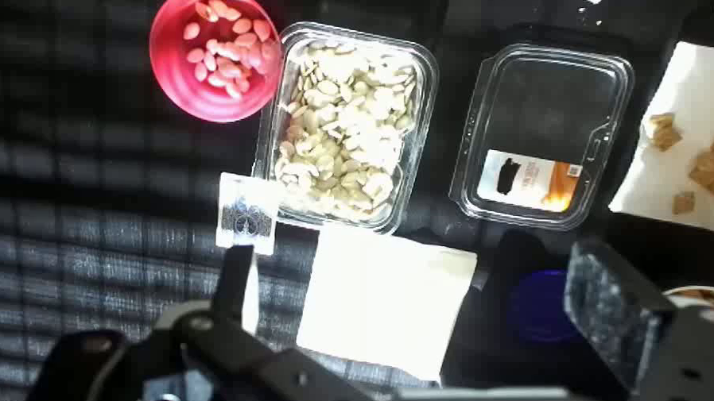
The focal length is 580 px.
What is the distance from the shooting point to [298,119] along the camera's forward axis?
0.542 meters

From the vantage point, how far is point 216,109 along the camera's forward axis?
56.3cm

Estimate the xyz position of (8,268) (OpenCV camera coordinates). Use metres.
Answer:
(-0.425, 0.084, 0.679)

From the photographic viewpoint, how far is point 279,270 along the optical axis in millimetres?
655

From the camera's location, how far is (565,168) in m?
0.582

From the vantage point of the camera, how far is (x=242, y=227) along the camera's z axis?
63.5cm

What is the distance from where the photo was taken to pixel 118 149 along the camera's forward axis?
60.6 cm

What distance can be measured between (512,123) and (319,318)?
0.306 meters

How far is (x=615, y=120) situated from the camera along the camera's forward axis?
563 millimetres

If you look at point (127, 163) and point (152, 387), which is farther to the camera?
point (127, 163)

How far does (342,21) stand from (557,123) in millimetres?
222

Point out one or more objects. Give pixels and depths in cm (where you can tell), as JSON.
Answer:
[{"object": "pink bowl", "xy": [179, 81], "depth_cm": 55.0}, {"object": "folded white napkin", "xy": [386, 301], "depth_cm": 66.1}, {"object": "clear container", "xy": [359, 38]}, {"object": "labelled clear lid", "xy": [529, 179]}, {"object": "playing card", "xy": [247, 213], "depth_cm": 62.8}]

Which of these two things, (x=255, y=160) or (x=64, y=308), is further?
(x=64, y=308)

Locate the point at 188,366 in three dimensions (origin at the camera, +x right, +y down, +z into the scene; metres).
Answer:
(-0.031, 0.031, 0.106)

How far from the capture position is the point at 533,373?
27.04 inches

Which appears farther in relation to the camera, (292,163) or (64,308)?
(64,308)

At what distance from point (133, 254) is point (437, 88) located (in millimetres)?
395

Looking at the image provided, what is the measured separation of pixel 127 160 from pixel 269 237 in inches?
6.86
